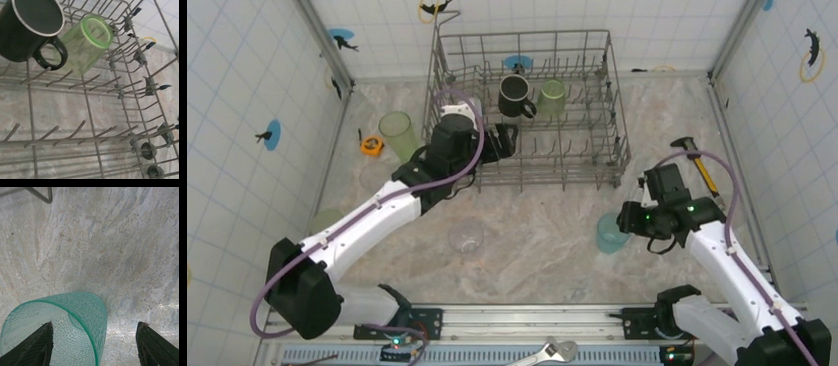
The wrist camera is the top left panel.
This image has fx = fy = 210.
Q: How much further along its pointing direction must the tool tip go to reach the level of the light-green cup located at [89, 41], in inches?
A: 10.2 in
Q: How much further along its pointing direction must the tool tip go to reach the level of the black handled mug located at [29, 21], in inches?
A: 8.3 in
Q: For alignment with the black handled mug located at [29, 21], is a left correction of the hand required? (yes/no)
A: yes
